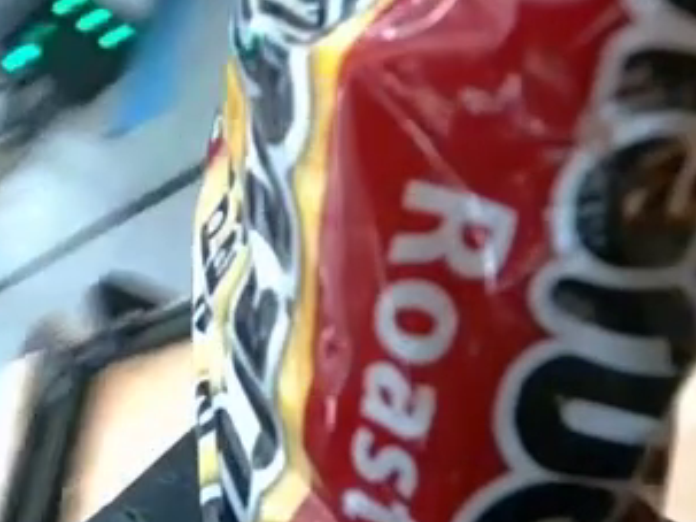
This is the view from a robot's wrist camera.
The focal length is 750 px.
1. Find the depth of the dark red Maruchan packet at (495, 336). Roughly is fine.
About 2 inches.
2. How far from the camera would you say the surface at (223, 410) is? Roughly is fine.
Close to 3 inches.
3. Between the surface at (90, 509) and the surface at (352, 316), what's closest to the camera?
That would be the surface at (352, 316).
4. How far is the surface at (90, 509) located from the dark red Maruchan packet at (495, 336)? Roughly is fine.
My estimate is 21 inches.
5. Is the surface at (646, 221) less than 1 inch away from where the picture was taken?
no
